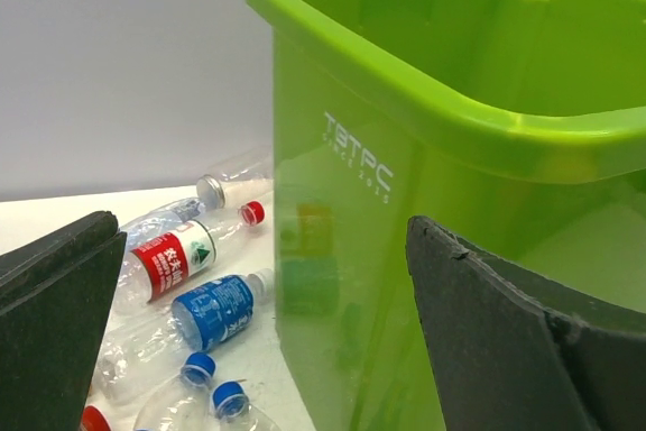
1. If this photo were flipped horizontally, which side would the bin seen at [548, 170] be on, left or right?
left
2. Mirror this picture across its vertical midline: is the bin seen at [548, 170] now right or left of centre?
left
